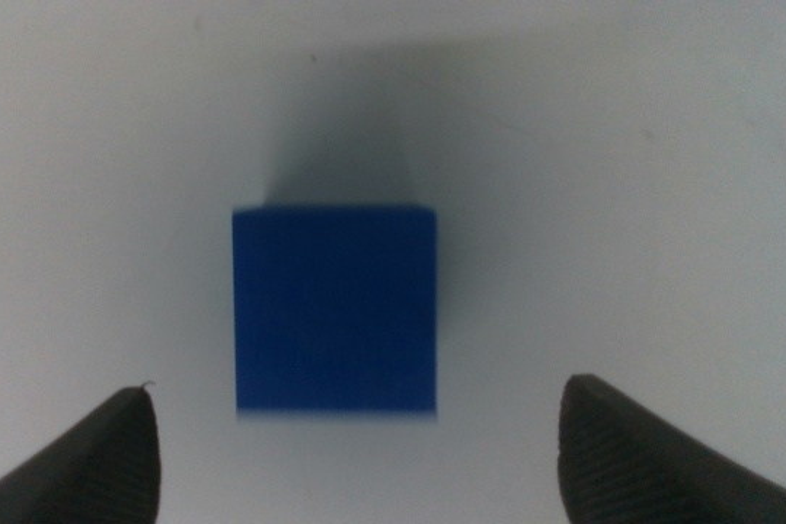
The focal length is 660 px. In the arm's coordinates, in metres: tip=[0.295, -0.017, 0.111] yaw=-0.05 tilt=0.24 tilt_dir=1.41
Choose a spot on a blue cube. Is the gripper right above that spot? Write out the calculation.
Blue cube: pixel (332, 312)
Spot straight below the gripper: (347, 364)
Gap right in the image ≈ -0.004 m
Gap up in the image ≈ 0.013 m
Image right, in the arm's axes = (cos(yaw), sin(yaw)) = (cos(-0.05), sin(-0.05)) = (0.999, -0.050)
Image up, in the arm's axes = (-sin(yaw), cos(yaw)) = (0.050, 0.999)
Move = gap right × image right + gap up × image up = -0.004 × (0.999, -0.050) + 0.013 × (0.050, 0.999) = (-0.003, 0.013) m
New position = tip + move = (0.295, -0.017) + (-0.003, 0.013) = (0.292, -0.004) m
Length of the move = √((-0.003)² + 0.013²) = 0.013 m
Lined up (within 0.02 m)? 0.013 < 0.02, so yes
